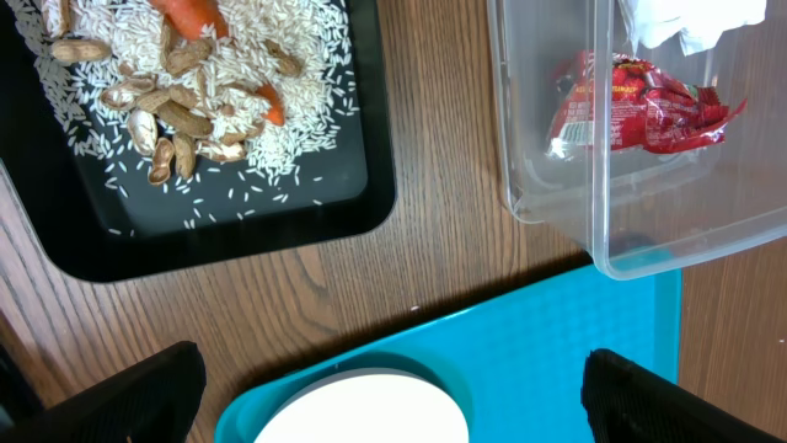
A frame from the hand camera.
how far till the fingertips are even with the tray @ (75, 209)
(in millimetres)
Approx. 134 mm

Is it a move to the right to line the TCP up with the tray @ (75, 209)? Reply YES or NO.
NO

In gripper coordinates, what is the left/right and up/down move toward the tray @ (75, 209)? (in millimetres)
Left: 182 mm; down: 20 mm

